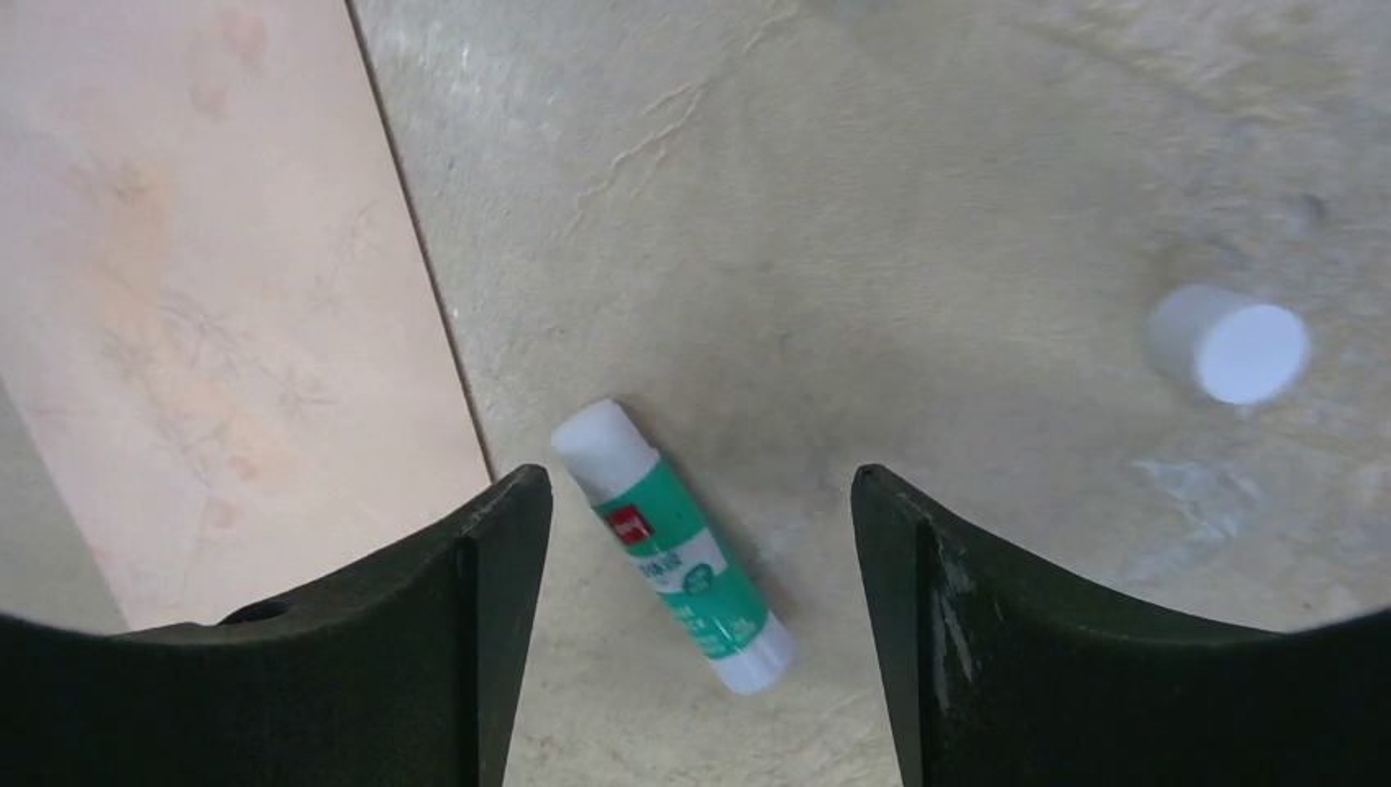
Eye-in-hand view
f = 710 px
To grasp the uncapped green glue stick at (673, 550), what opening width is needed in centimetres? A rough figure will do.

2

So how long's the uncapped green glue stick at (673, 550) in centimetres? A rough figure will do.

8

Measure the straight-line distance from the white cap at (1231, 345) to the uncapped green glue stick at (673, 550). I need it in centimetres. A rough figure will do.

12

